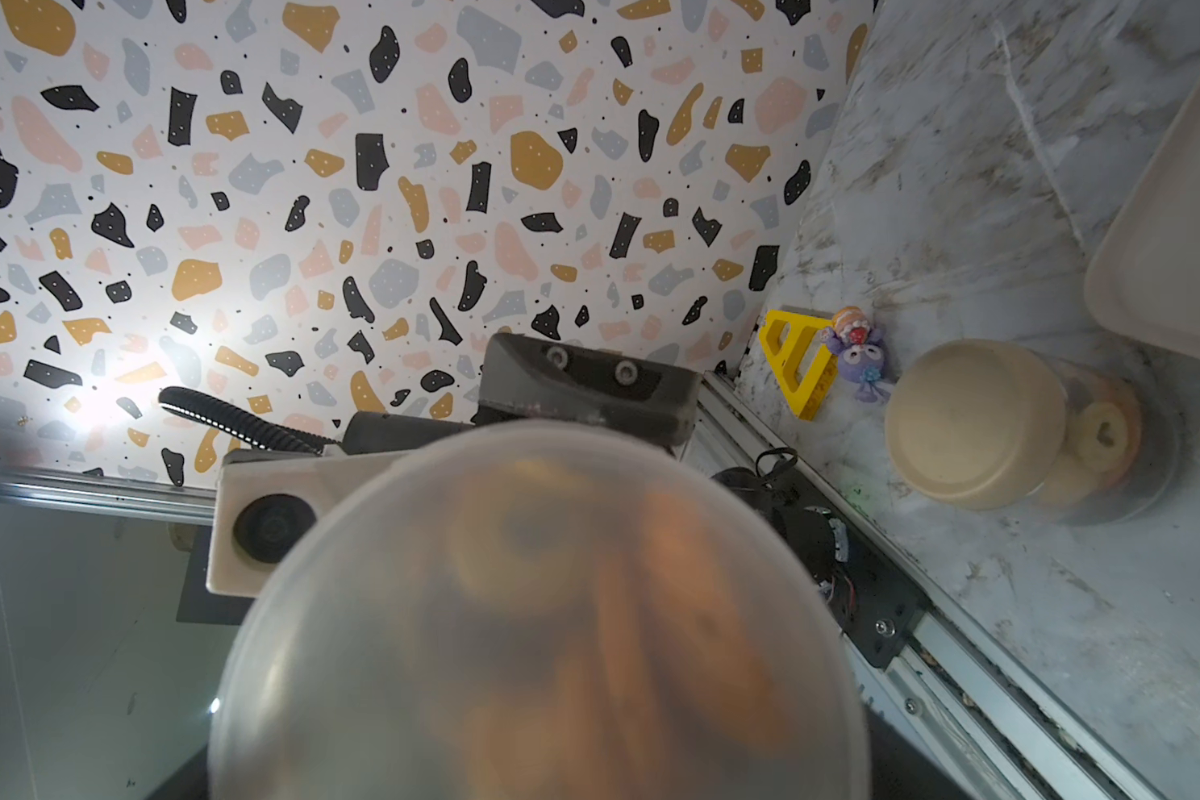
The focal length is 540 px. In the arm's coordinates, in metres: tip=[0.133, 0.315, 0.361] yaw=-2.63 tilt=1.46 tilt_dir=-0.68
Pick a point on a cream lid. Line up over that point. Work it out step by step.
Cream lid: at (974, 427)
Going straight down, the gripper lands: right of the picture
Error right in the picture ~ -0.037 m
Error up in the picture ~ 0.150 m
Picture right, in the arm's axes = (cos(yaw), sin(yaw)) = (cos(-2.63), sin(-2.63)) = (-0.872, -0.490)
Picture up, in the arm's axes = (-sin(yaw), cos(yaw)) = (0.490, -0.872)
Move = error right * picture right + error up * picture up = -0.037 * (-0.872, -0.490) + 0.150 * (0.490, -0.872) = (0.106, -0.113) m
New position = tip + move = (0.133, 0.315) + (0.106, -0.113) = (0.239, 0.202) m
Distance to move = sqrt(0.106**2 + (-0.113)**2) = 0.155 m
Lined up before moving (within 0.02 m)? 0.155 >= 0.02, so no
